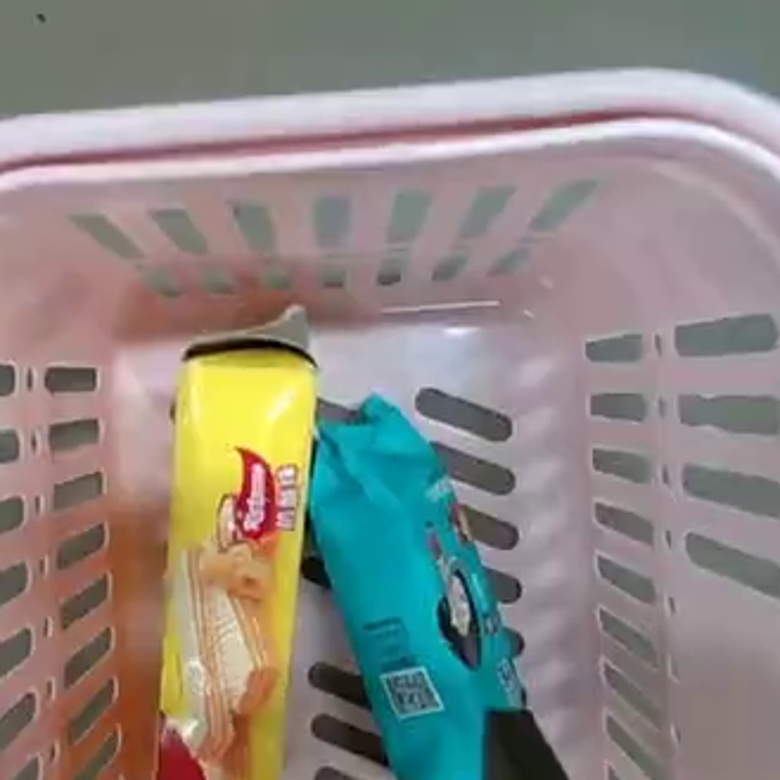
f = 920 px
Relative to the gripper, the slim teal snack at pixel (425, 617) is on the right.
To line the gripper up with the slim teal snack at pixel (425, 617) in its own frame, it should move 5cm right and 2cm down.
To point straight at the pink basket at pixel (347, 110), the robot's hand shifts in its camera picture up.
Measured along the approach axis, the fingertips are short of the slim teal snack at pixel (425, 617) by 10cm.
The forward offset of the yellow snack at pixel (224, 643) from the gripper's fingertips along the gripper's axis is 6cm.
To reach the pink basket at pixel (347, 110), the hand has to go right.
